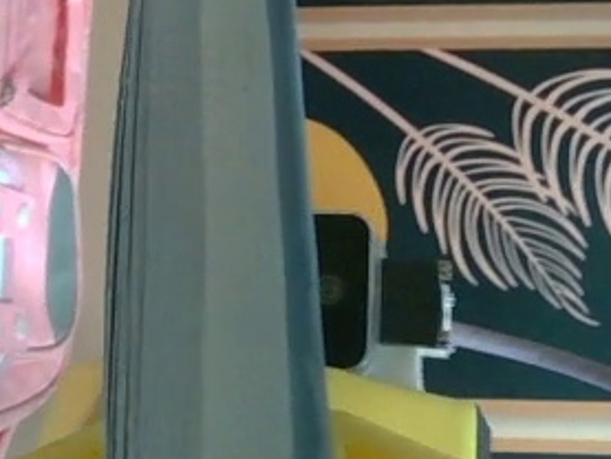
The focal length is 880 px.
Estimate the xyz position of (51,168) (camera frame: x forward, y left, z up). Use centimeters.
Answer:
(50.2, 15.0, 3.5)

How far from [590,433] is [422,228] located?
21.4cm

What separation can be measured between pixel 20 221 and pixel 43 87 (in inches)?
3.39

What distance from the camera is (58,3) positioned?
1.646ft

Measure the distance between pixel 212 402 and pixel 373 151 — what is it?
0.76 m

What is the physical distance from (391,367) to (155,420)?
0.18 meters

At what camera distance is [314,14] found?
0.82 metres

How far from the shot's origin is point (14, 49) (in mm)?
438

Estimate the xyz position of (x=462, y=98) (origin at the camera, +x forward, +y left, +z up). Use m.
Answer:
(0.809, -0.142, 0.121)

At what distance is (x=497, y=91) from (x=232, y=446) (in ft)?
2.59

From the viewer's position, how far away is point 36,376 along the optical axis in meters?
0.49

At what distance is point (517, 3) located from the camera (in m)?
0.82

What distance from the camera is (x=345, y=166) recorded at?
2.634ft

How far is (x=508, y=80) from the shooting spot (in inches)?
31.88

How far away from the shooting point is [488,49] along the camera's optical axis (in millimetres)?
813

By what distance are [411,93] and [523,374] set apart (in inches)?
10.32

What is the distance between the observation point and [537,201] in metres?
0.80

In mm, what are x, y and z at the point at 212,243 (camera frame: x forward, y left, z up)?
(59, 6, -1)
